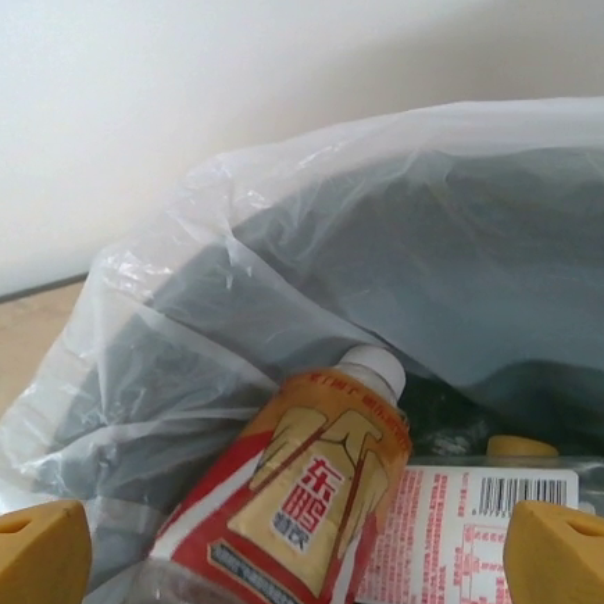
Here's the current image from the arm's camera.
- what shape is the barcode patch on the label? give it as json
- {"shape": "rectangle"}
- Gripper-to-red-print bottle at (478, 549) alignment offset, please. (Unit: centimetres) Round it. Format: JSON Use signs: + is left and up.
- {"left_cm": -6, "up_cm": -7}
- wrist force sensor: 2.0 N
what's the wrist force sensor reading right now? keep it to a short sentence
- it's reading 2.0 N.
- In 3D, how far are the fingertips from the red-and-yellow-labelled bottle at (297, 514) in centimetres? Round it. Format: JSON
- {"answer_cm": 8}
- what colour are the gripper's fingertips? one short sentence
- they're yellow-orange.
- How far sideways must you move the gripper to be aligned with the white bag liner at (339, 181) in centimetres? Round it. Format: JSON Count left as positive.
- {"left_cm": -1}
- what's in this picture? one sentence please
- a bin lined with a thin see-through plastic bag holds a couple of labelled drink bottles, with the gripper's fingertips showing at the lower corners.
